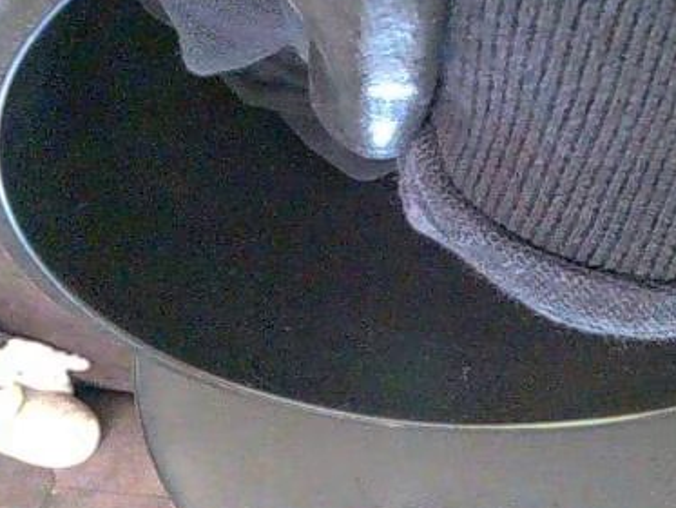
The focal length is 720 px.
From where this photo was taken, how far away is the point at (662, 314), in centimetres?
6.2cm

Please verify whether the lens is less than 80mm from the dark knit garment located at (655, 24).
Yes

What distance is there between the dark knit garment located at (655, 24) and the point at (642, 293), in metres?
0.023m

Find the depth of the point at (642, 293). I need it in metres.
0.061m

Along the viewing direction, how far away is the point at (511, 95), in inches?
2.3in

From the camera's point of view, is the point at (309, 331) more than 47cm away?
No

